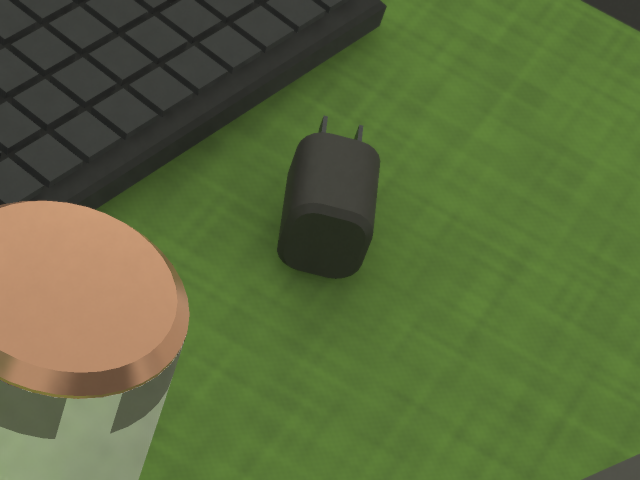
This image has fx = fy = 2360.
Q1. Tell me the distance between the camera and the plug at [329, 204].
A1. 770 millimeters.

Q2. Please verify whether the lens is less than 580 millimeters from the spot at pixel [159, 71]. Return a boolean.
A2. False

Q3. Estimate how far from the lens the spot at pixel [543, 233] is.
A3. 836 millimeters.

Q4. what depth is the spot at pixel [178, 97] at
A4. 810 millimeters.

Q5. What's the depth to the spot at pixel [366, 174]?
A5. 786 millimeters.

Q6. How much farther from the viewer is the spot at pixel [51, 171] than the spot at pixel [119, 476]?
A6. 161 millimeters.

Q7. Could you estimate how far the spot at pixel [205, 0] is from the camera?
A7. 850 millimeters.

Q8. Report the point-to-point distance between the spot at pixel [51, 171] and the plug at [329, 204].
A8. 91 millimeters.

